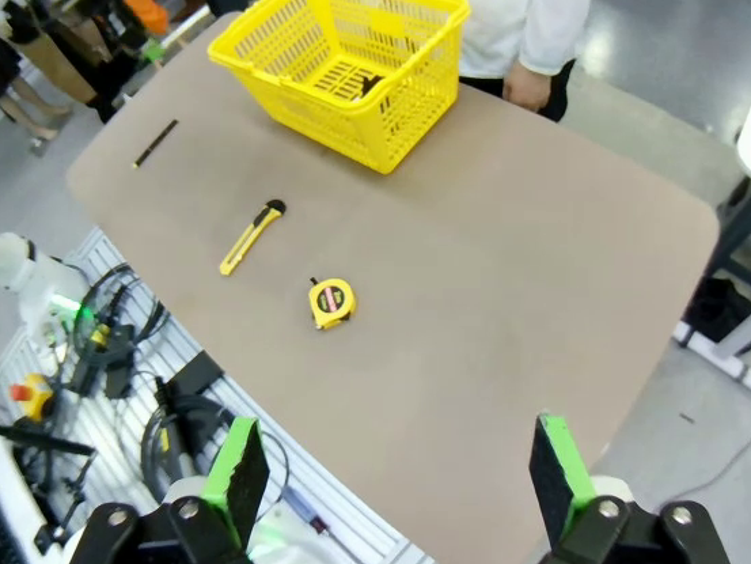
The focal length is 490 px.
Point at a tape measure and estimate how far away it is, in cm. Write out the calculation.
Position in the image: (332, 296)
Endpoints: (332, 279), (332, 326)
Size in pixels = 326 - 279 = 47 px
True size ~ 6.4 cm
Depth = focal length * true size / size in pixels = 490 * 6.4 / 47 = 66.7 cm
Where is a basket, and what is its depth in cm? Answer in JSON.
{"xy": [346, 56], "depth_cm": 86.7}
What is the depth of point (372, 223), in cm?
70.9
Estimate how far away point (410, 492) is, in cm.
54.1
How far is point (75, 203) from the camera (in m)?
2.304
